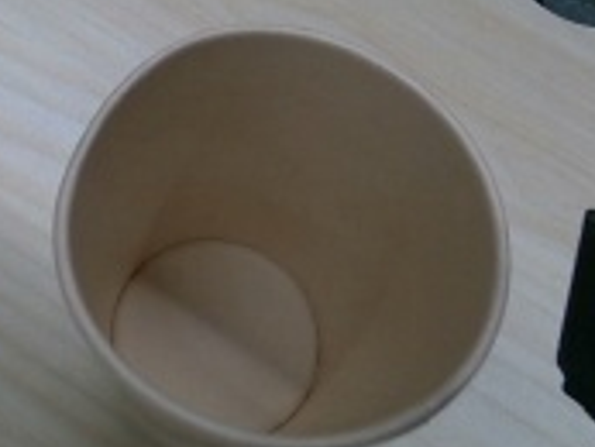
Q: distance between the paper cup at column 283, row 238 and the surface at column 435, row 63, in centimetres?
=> 8.8
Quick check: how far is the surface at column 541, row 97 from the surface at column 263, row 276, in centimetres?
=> 11.0
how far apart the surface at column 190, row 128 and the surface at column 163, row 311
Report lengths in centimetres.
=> 5.8
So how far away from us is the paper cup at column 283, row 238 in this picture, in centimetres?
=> 19.9
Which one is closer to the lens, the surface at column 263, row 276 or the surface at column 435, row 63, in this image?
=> surface at column 263, row 276
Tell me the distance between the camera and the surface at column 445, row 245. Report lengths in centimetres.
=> 14.9
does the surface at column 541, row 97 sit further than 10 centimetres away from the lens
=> Yes.
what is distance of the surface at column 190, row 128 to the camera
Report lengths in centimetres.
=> 16.0
